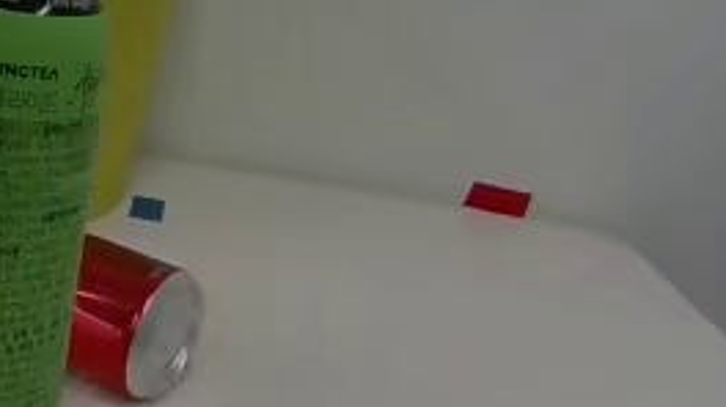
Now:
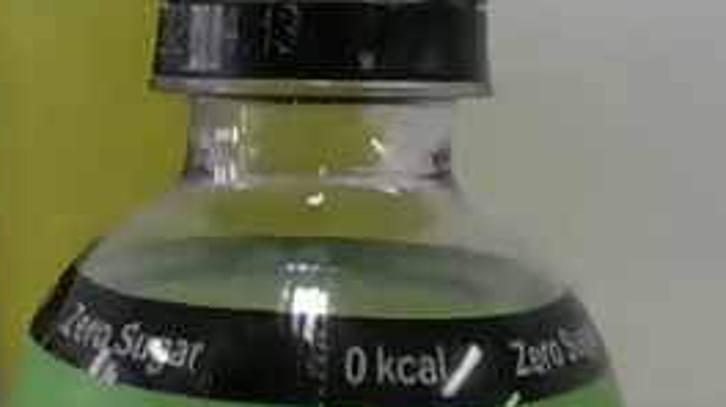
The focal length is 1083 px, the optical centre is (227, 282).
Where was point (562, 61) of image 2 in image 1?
out of view
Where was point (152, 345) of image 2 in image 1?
out of view
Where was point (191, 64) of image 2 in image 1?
out of view
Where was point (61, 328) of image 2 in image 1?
out of view
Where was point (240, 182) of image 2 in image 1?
out of view
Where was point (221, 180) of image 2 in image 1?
out of view
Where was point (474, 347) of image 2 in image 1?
out of view
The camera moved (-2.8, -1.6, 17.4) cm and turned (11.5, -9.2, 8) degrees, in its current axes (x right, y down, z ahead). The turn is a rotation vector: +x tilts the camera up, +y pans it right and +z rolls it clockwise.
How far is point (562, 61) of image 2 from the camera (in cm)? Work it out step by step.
Match in image 1: out of view, so can't triangulate
Estimated depth: about 49.7 cm
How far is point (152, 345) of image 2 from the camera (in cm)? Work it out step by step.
Match in image 1: out of view, so can't triangulate
Estimated depth: about 8.6 cm
